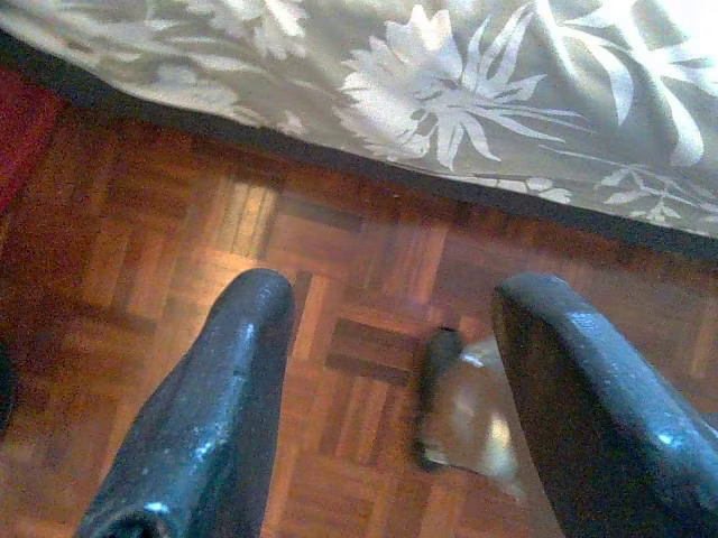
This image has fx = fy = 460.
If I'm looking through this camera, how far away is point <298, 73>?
About 373 millimetres
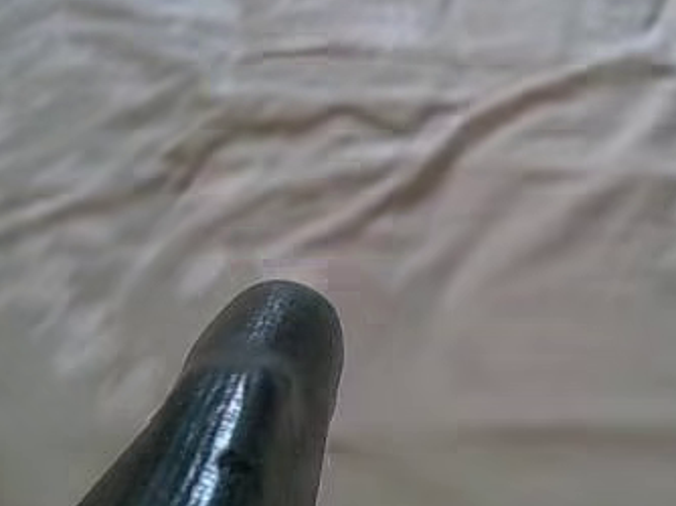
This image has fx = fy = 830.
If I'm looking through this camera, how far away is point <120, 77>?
About 489 millimetres
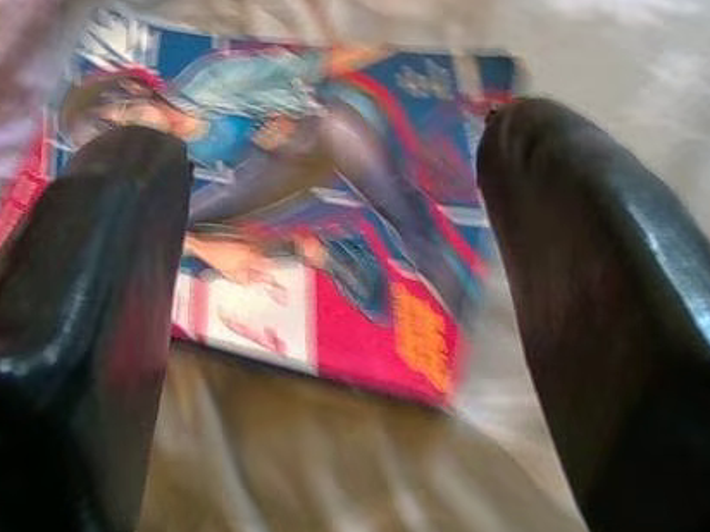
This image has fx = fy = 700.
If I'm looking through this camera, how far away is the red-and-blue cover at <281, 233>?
About 279 millimetres
